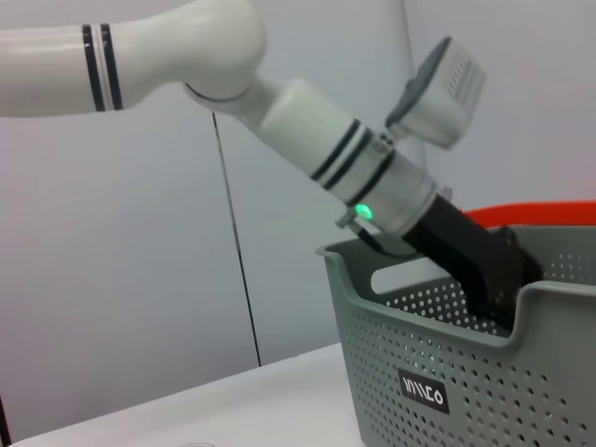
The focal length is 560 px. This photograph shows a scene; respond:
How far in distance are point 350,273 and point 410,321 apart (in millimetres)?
182

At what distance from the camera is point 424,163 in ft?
3.049

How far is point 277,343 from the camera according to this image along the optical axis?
36.13 inches

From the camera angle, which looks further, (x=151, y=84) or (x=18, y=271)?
(x=18, y=271)

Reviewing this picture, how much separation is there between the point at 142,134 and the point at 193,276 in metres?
0.227

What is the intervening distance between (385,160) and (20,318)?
25.03 inches

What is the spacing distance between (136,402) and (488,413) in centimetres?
67.3

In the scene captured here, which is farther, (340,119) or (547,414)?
(340,119)

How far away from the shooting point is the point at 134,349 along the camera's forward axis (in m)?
0.866

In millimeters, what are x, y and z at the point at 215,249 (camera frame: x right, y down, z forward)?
(-138, 38, 880)

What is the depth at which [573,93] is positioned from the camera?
61.3cm

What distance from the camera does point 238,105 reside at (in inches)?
17.69

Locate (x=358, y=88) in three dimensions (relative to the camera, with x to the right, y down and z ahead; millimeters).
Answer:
(86, -217, 903)

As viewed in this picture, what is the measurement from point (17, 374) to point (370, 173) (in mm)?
663

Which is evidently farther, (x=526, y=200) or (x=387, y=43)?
(x=387, y=43)

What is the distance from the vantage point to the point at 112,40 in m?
0.406

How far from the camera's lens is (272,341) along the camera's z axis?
91.5 cm

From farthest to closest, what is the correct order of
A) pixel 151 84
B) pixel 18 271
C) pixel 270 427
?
pixel 18 271 > pixel 270 427 > pixel 151 84

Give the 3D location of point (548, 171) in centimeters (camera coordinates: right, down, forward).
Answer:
(28.5, -6.2, 66.5)

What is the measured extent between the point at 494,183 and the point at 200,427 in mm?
485

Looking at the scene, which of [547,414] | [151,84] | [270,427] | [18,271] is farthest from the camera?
[18,271]

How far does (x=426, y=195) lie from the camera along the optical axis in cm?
44.3

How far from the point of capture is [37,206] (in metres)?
0.814
